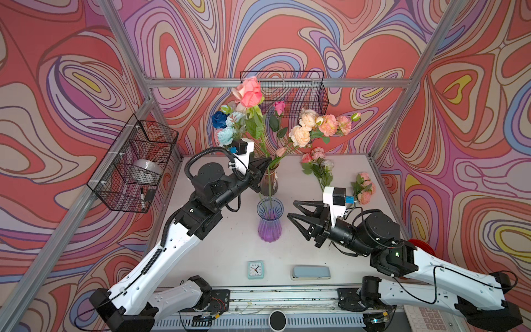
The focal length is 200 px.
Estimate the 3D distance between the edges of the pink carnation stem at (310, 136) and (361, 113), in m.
0.187
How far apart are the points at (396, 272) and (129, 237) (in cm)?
91.1
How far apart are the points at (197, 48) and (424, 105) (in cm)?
99.5
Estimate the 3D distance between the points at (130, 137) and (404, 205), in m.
1.254
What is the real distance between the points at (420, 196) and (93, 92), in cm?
131.2
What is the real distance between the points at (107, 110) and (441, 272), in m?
1.069
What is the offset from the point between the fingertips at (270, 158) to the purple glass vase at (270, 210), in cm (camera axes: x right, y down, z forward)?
0.2, 19.3, 22.5
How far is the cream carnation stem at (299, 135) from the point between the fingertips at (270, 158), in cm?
18.5
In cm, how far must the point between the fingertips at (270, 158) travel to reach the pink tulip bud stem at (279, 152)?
24.7
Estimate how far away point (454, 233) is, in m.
0.723
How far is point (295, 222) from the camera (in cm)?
50.2
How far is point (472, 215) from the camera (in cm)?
66.0
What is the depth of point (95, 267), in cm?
65.3
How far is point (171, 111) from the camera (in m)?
1.038
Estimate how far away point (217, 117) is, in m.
0.721
